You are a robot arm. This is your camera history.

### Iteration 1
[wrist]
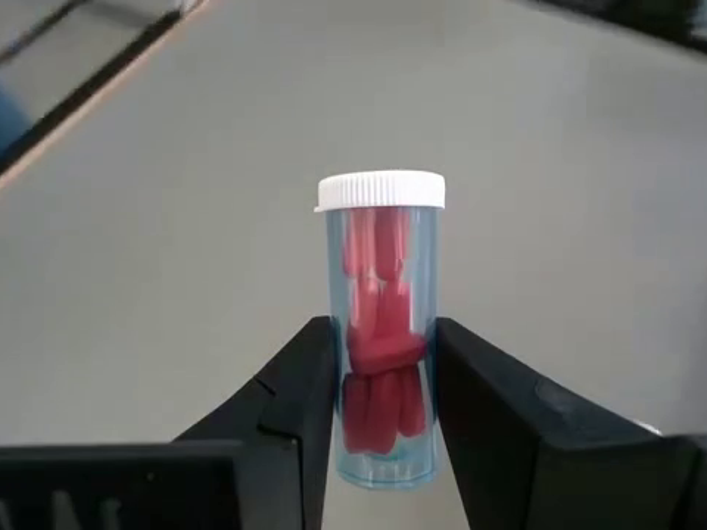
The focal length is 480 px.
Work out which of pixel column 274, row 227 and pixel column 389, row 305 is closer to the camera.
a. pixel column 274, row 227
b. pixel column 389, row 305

b. pixel column 389, row 305

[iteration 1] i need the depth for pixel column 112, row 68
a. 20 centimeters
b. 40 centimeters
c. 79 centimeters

b. 40 centimeters

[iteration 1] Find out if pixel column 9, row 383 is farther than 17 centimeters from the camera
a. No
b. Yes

b. Yes


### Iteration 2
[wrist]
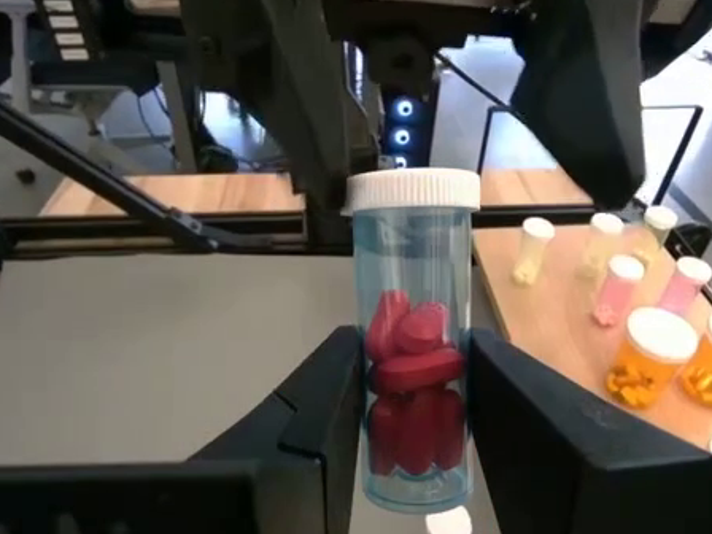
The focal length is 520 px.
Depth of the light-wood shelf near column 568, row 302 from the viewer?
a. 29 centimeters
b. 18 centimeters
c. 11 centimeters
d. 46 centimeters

d. 46 centimeters

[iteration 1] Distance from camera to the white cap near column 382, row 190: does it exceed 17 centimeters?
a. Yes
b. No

b. No

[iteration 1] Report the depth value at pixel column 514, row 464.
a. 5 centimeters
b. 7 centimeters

b. 7 centimeters

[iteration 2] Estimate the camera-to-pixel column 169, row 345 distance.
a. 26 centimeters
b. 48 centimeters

b. 48 centimeters

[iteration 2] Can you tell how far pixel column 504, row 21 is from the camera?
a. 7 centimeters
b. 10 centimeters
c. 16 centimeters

c. 16 centimeters

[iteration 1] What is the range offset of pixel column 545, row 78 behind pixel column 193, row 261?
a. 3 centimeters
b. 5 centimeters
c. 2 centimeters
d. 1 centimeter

b. 5 centimeters

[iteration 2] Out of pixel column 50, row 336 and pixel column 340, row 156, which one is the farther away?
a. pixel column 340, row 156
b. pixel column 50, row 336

b. pixel column 50, row 336

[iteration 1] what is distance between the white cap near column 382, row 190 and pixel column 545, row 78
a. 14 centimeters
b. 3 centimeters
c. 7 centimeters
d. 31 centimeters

d. 31 centimeters

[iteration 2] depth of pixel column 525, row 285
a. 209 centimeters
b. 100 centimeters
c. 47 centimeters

c. 47 centimeters

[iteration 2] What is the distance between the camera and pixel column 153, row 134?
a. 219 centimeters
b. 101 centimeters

a. 219 centimeters

